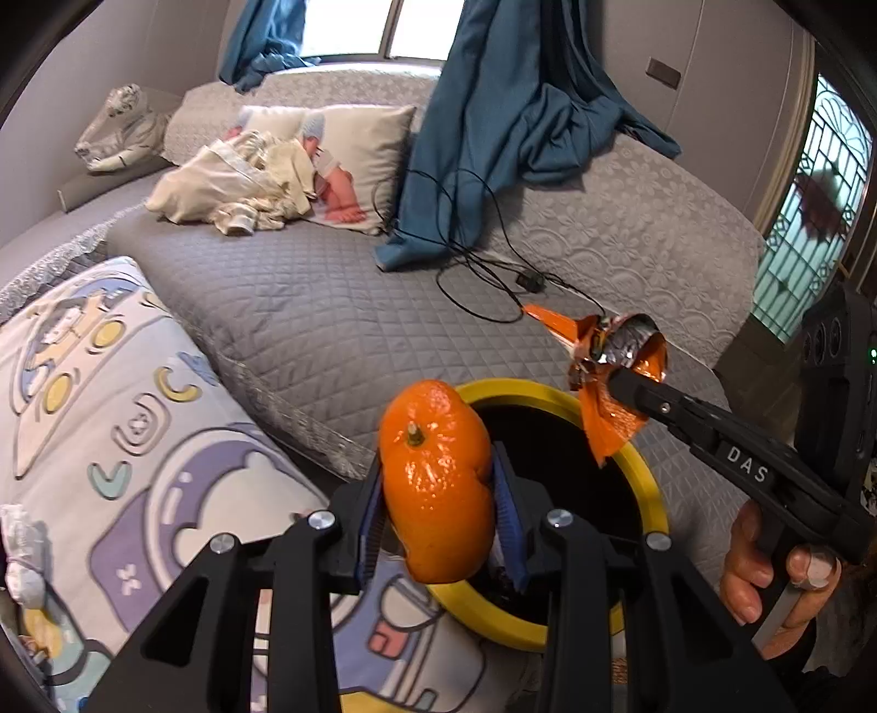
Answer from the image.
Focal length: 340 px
The orange peel @ x=438, y=477 width? Tell me briefly. The orange peel @ x=438, y=477 is approximately 3.3 cm in width.
Which is the far one, the blue curtain @ x=493, y=126 or the orange peel @ x=438, y=477? Answer in a sentence. Comparing the orange peel @ x=438, y=477 and the blue curtain @ x=493, y=126, the more distant object is the blue curtain.
How distant is the blue curtain @ x=493, y=126 from the orange peel @ x=438, y=477? Answer in a sentence. The Euclidean distance from the orange peel @ x=438, y=477 to the blue curtain @ x=493, y=126 measures 89.0 cm.
